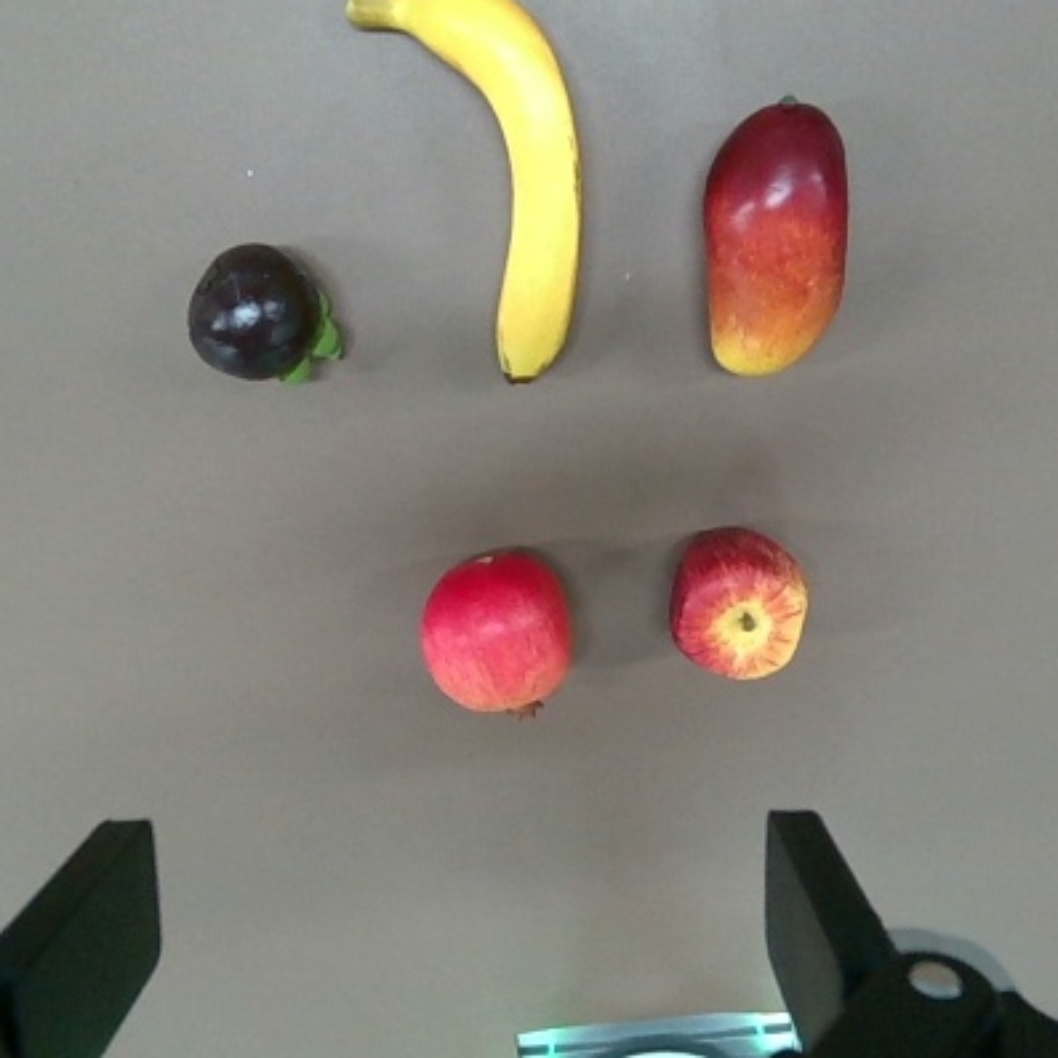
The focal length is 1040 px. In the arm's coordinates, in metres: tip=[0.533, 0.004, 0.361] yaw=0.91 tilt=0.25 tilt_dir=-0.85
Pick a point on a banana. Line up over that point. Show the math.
Banana: pixel (467, 22)
Going straight down, the gripper lands at: (542, 345)
Gap right in the image ≈ -0.028 m
Gap up in the image ≈ 0.140 m
Image right, in the arm's axes = (cos(yaw), sin(yaw)) = (cos(0.91), sin(0.91)) = (0.614, 0.790)
Image up, in the arm's axes = (-sin(yaw), cos(yaw)) = (-0.790, 0.614)
Move = gap right × image right + gap up × image up = -0.028 × (0.614, 0.790) + 0.140 × (-0.790, 0.614) = (-0.128, 0.064) m
New position = tip + move = (0.533, 0.004) + (-0.128, 0.064) = (0.405, 0.068) m
Length of the move = √((-0.128)² + 0.064²) = 0.143 m
Lined up to begin with (within 0.02 m)? 0.143 ≥ 0.02, so no
